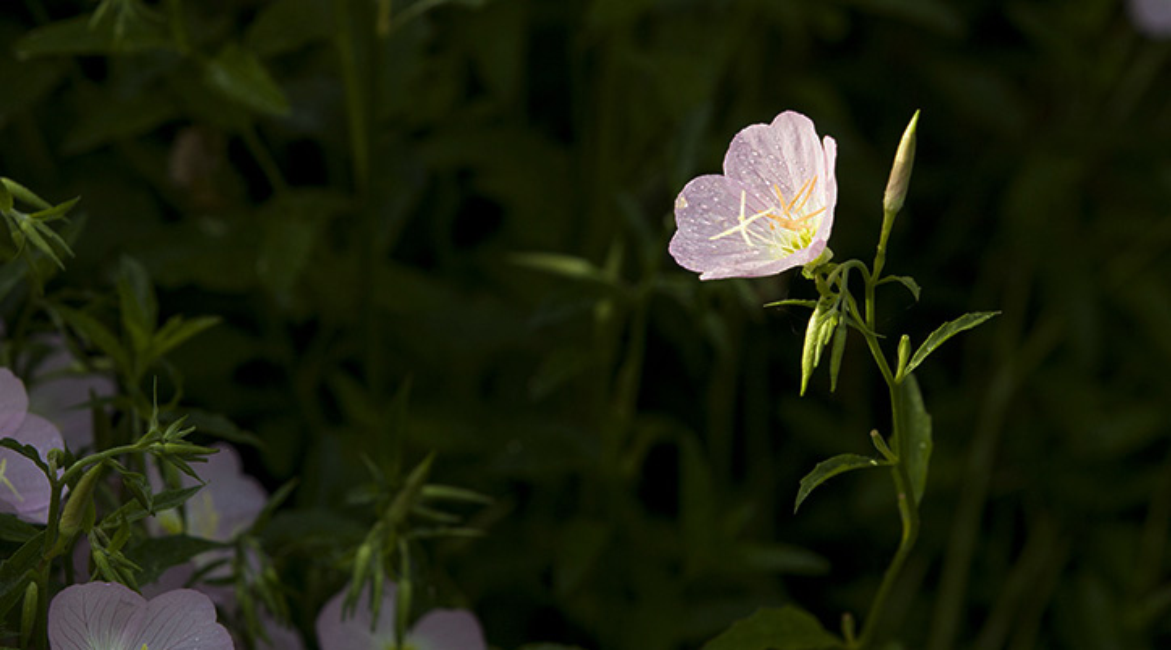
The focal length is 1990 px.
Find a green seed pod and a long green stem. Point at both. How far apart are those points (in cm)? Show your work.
Green seed pod: pixel (81, 505), depth: about 51.8 cm
Long green stem: pixel (896, 468), depth: about 55.4 cm
Gap in the image plane: about 21.8 cm
Depth gap = 55.4 - 51.8 = 3.6 cm
Total distance = sqrt(gap in the image plane^2 + depth gap^2) = sqrt(21.8^2 + 3.6^2) = 22.1 cm
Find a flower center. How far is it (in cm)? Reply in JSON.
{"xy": [780, 222], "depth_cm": 54.9}
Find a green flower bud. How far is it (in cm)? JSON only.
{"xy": [901, 170], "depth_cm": 51.8}
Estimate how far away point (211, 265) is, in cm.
79.6
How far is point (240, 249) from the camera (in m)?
0.799
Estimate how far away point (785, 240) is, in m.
0.550
